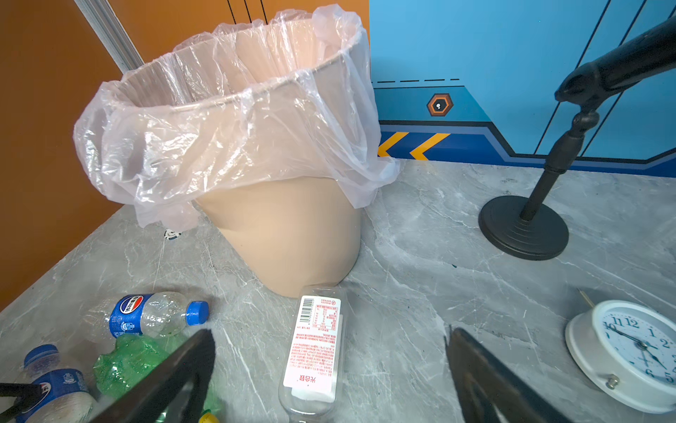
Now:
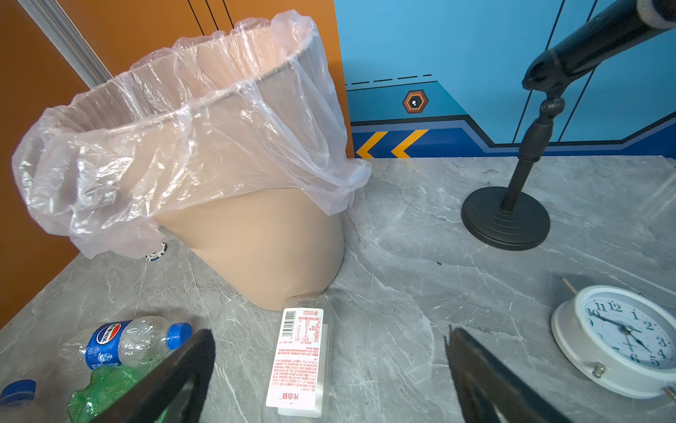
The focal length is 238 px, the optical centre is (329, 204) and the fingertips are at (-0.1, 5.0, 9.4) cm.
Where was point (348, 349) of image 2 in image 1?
[362, 340]
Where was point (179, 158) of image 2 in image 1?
[235, 139]
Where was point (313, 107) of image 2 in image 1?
[357, 101]
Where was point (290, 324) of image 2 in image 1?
[308, 310]
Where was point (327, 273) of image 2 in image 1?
[344, 266]
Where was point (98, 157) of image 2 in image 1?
[164, 131]
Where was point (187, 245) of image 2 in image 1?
[217, 225]
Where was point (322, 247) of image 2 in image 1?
[343, 239]
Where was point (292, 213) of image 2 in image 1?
[323, 202]
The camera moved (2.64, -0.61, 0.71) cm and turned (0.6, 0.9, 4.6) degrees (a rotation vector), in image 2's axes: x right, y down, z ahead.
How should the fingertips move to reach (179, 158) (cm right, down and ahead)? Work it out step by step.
Match in image 1: (235, 139)
Lens distortion: small
With the camera's turn undone = (235, 139) rotated by (-0.6, -0.9, -4.6) degrees = (226, 149)
Shift in x = 226 - 179 = 47 px
Pixels from centre = 226 - 329 = -103 px
Depth = (focal length * move right - pixels from centre * move ahead) / shift = (238 * 2.64 - (-103) * 0.71) / 47 = (628.32 - (-73.13)) / 47 = 701.45 / 47 = 14.9 cm
Right of the camera ~ -9.4 cm
Down from the camera ~ -2.7 cm
Offset = (right, down, depth) - fingertips = (-9.4, -2.7, 14.9) - (-0.1, 5.0, 9.4) = (-9.3, -7.7, 5.5) cm
Would the fingertips close on that exact spot? no
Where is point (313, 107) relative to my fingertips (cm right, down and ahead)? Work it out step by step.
Match in image 1: (357, 101)
Lens distortion: small
With the camera's turn undone = (357, 101) rotated by (-0.6, -0.9, -4.6) degrees = (345, 102)
Shift in x = 345 - 313 = 32 px
Pixels from centre = 345 - 329 = 16 px
Depth = (focal length * move right - pixels from centre * move ahead) / shift = (238 * 2.64 - 16 * 0.71) / 32 = (628.32 - 11.36) / 32 = 616.96 / 32 = 19.3 cm
Right of the camera ~ -1.3 cm
Down from the camera ~ -7.4 cm
Offset = (right, down, depth) - fingertips = (-1.3, -7.4, 19.3) - (-0.1, 5.0, 9.4) = (-1.2, -12.4, 9.9) cm
Would the fingertips close on that exact spot? no
